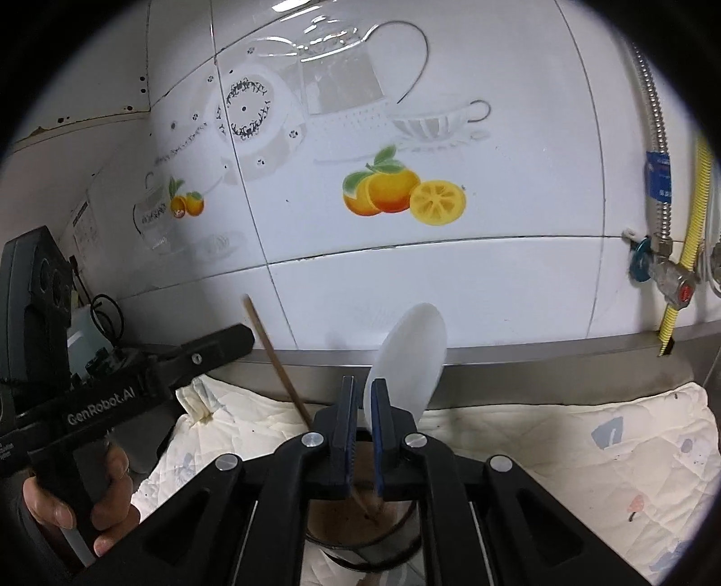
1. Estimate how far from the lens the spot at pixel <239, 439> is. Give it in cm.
34.2
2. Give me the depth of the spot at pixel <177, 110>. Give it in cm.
19.7
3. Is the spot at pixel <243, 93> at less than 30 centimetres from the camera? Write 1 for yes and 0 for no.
1
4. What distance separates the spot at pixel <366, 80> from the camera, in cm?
16.1
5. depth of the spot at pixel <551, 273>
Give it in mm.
202
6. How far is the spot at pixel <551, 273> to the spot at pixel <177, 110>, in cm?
42.4
